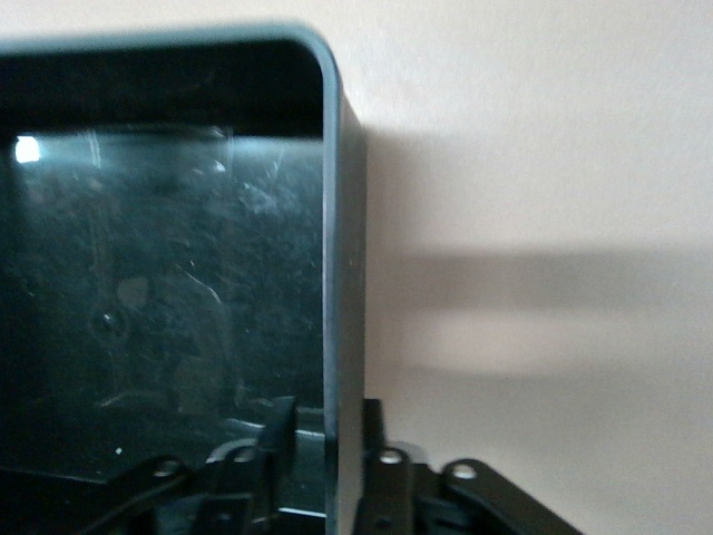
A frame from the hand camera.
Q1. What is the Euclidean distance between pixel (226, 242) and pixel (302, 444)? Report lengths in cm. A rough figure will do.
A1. 12

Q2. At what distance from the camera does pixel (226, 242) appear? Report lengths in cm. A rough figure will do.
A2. 23

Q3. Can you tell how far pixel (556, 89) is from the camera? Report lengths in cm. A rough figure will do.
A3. 19

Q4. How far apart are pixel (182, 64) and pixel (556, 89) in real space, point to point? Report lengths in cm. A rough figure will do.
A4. 16

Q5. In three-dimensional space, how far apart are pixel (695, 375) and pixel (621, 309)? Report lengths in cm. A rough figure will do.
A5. 5

